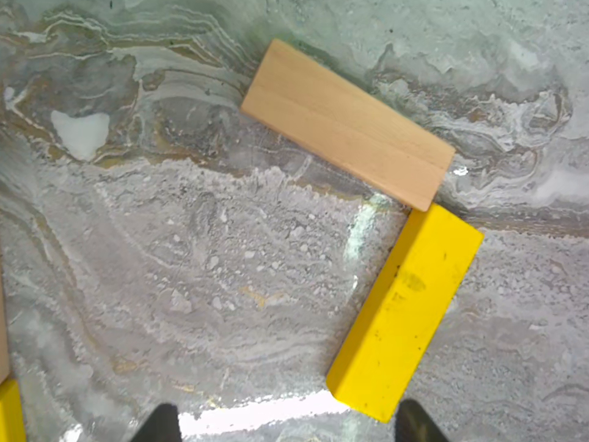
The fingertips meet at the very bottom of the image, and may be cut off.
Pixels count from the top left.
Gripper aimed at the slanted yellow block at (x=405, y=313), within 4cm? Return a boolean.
False
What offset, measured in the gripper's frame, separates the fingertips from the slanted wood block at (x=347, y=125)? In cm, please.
Right 2.4cm; up 3.4cm; forward 9.6cm
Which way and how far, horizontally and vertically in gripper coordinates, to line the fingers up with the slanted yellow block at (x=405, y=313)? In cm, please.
Right 5.1cm; down 3.9cm
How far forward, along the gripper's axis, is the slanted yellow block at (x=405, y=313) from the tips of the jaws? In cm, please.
Approximately 7.4cm
